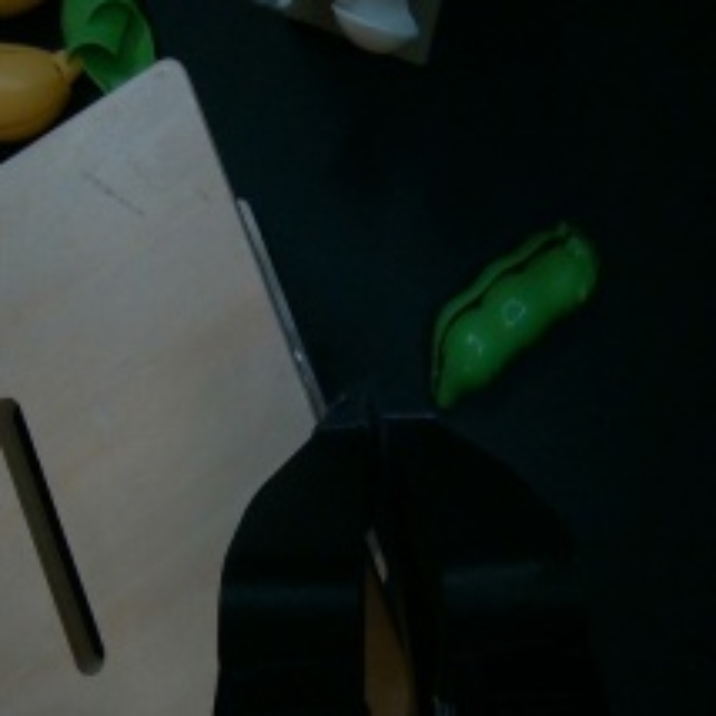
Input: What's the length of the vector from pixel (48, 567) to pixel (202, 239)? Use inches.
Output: ~2.9 in
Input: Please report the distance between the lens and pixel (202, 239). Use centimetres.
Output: ~13.5 cm
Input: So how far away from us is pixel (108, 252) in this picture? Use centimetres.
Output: ~13.4 cm
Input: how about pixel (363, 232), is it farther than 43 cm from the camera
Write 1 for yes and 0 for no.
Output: 0
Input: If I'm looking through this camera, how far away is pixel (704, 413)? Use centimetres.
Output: ~22.4 cm
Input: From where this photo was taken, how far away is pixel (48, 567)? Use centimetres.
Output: ~13.1 cm
